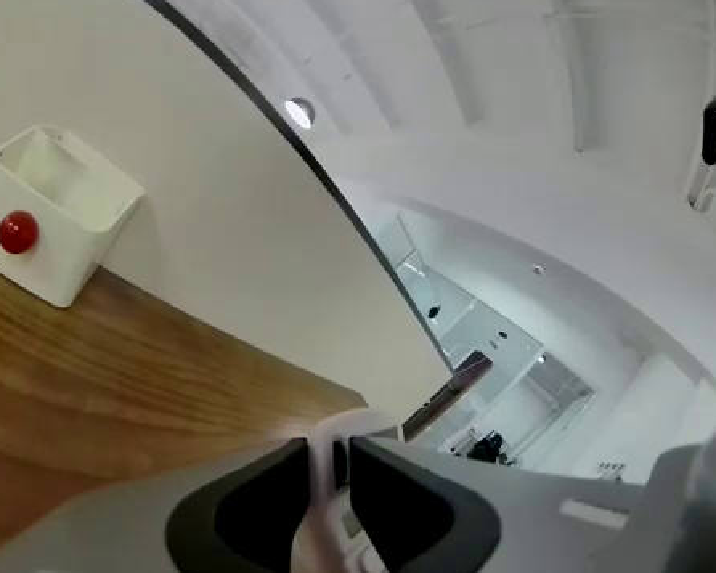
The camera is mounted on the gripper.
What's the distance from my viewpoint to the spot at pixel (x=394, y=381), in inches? about 27.1 inches
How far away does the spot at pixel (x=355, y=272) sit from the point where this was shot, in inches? about 16.1 inches
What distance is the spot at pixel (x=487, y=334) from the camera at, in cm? about 337.2 centimeters
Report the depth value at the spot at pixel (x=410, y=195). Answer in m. about 2.986 meters
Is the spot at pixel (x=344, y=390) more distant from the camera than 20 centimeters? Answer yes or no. yes
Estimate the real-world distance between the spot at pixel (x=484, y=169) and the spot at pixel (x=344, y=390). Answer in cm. about 286.7 centimeters
